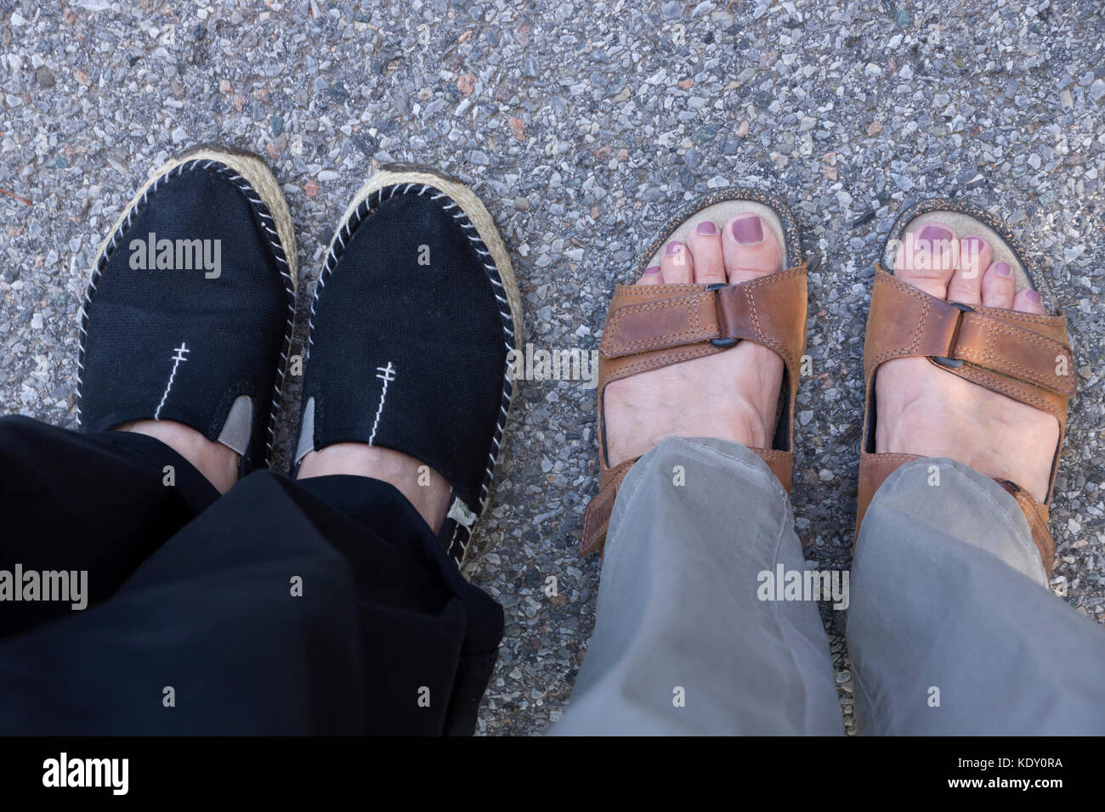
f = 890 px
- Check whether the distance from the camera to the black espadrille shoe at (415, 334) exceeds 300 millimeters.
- yes
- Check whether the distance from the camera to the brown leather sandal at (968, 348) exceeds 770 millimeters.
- no
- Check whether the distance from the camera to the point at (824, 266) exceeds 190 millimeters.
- yes
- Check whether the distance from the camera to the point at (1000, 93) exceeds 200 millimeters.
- yes
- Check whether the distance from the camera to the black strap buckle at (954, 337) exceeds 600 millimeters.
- no
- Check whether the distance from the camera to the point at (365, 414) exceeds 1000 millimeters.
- no
